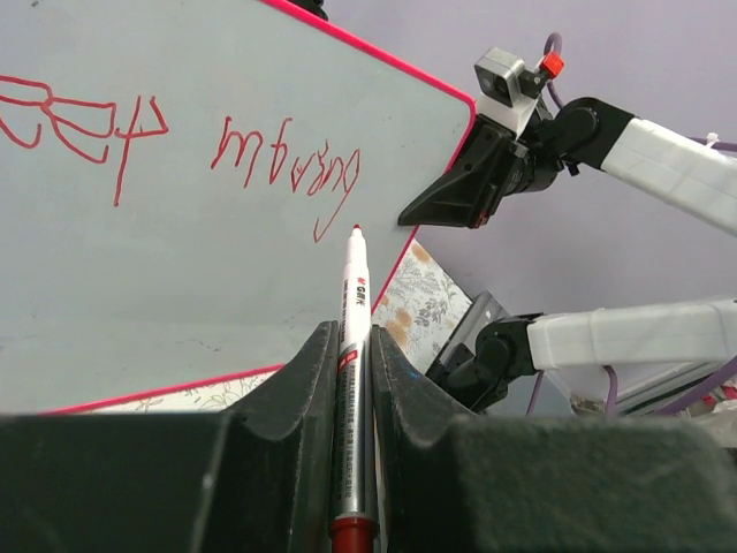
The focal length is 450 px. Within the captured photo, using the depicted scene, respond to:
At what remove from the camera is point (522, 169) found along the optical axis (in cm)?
45.5

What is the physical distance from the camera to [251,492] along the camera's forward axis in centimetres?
4.3

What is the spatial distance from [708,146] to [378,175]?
12.05 inches

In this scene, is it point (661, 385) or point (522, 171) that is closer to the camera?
point (522, 171)

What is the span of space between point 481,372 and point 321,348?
1.489 feet

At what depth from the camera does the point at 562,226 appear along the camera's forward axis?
73.7cm

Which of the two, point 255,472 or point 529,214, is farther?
point 529,214

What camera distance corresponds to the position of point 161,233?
0.282 m

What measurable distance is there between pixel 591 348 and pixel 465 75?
48.0cm

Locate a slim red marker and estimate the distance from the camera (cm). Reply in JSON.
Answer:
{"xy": [355, 323], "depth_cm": 13.9}

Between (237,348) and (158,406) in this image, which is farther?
(237,348)

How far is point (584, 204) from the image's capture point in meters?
0.710

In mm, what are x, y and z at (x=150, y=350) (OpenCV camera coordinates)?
(-155, 52, 333)

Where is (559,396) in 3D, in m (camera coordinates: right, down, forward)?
(0.350, 0.203, 0.787)

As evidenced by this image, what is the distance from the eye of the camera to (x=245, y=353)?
1.327 feet

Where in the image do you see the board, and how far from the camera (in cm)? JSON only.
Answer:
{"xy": [288, 161], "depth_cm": 31.0}

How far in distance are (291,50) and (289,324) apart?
235mm

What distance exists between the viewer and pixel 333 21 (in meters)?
0.783

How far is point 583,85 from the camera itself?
2.143 feet
